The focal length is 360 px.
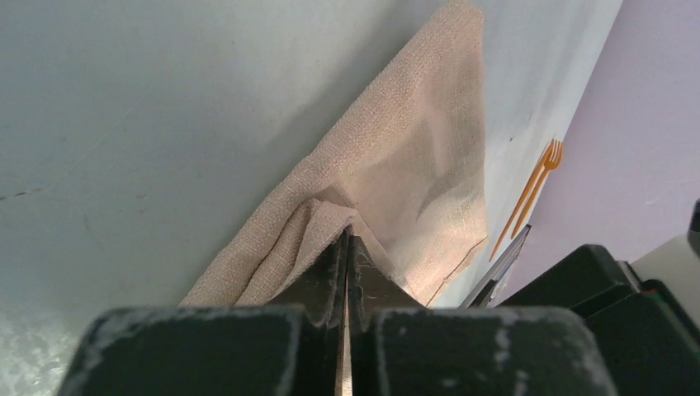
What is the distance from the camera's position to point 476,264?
45.7cm

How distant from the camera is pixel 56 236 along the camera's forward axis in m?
0.070

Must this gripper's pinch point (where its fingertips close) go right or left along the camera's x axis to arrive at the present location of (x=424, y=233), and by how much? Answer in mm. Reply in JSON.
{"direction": "right", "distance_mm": 48}

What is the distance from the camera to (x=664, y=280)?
0.146m

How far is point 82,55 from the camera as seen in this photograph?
6.2 centimetres

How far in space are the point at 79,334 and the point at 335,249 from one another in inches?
2.76

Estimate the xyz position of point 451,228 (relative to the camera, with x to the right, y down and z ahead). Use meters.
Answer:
(0.072, 0.021, 0.256)

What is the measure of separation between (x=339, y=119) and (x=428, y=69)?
39mm

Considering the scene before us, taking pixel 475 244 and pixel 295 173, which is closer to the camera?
pixel 295 173

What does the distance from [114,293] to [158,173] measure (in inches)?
1.25

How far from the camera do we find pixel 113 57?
0.215 feet

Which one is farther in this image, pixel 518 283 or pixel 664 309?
pixel 518 283

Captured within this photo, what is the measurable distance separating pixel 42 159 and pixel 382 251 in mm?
145

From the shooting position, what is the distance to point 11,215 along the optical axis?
64 millimetres

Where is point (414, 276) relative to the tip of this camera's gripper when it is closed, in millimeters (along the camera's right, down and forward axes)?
(46, 37, 102)

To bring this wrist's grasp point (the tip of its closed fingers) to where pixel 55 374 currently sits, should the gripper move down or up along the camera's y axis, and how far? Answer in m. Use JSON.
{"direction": "down", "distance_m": 0.023}

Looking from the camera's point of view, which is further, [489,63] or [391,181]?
[489,63]

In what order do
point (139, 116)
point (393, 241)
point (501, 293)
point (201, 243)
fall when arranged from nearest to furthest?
point (139, 116) → point (201, 243) → point (393, 241) → point (501, 293)

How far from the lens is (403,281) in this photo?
23.4 cm

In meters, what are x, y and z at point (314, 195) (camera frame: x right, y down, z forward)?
(-0.012, -0.002, 0.119)

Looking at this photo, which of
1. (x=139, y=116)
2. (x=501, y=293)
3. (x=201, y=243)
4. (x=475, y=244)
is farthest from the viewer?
(x=501, y=293)

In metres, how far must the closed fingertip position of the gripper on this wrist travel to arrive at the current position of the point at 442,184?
0.082

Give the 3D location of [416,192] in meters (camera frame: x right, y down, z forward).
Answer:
(0.034, -0.004, 0.188)

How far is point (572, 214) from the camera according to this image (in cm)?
69.8

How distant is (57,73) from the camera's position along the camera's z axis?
60 mm

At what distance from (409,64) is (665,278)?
0.138 meters
